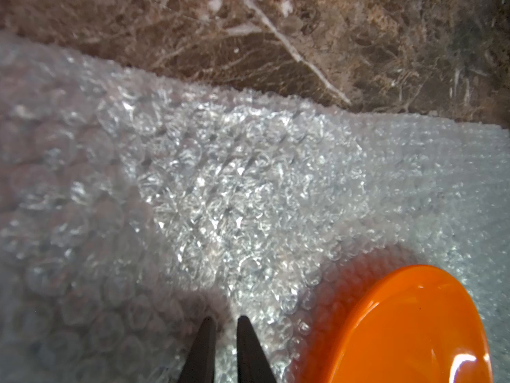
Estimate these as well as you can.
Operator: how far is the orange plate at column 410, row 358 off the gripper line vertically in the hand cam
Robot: The orange plate is 2.0 inches down.
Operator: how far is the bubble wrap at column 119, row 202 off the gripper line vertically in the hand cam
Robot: The bubble wrap is 1.8 inches up.
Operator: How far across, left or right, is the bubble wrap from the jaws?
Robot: Looks like 1.6 inches to the left.
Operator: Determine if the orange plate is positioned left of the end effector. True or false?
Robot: False
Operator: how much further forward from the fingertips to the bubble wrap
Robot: About 0.6 inches along the axis.
